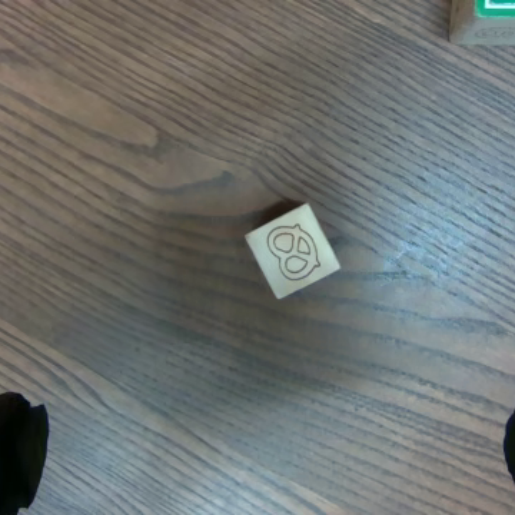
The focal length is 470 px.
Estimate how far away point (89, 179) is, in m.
0.226
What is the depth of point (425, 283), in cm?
21.7
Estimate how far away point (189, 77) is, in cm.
21.7
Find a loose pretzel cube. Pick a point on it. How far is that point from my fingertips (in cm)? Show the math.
Where the fingertips would meet: at (254, 423), depth: about 9.5 cm
Loose pretzel cube: at (293, 252), depth: about 19.0 cm
Forward = object depth - fingertip depth = 19.0 - 9.5 = 9.5 cm
Right of the fingertips: about 1.5 cm
Down from the fingertips: about -3.6 cm
Total distance = sqrt(forward^2 + right^2 + down^2) = sqrt(9.5^2 + 1.5^2 + (-3.6)^2) = 10.3 cm
